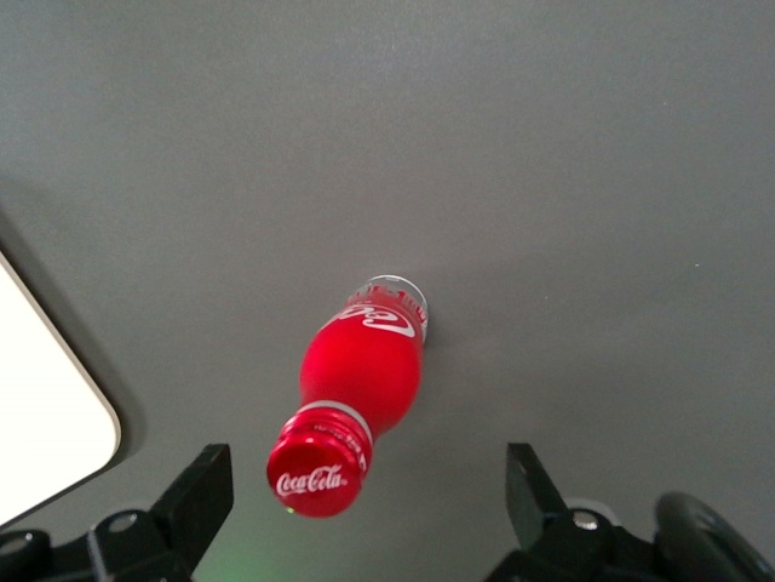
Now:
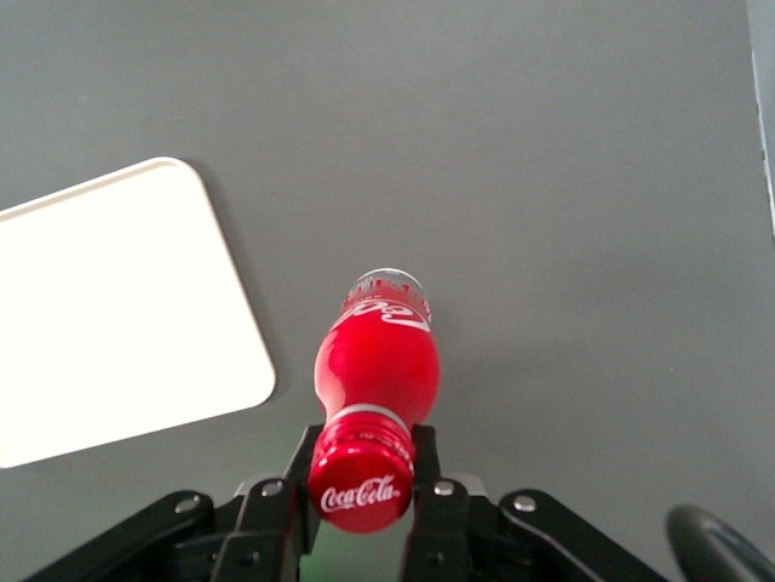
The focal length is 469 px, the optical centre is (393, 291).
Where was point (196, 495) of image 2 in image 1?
on the gripper
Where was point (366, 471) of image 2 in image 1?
moved
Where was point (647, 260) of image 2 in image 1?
[605, 95]
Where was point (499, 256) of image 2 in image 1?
[377, 152]
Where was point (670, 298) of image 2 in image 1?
[661, 147]
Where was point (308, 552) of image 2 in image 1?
on the gripper
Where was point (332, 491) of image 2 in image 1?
moved
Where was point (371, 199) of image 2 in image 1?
[170, 119]
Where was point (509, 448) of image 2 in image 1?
[481, 444]
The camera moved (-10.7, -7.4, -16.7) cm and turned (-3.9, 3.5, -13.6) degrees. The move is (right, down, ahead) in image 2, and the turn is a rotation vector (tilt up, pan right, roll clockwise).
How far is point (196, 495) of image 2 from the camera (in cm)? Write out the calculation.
Match in image 1: it moves with the camera, so can't triangulate
Estimated depth ≈ 10.9 cm
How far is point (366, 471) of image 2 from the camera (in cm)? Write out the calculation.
Match in image 1: it moved, so can't triangulate
Estimated depth ≈ 11.6 cm
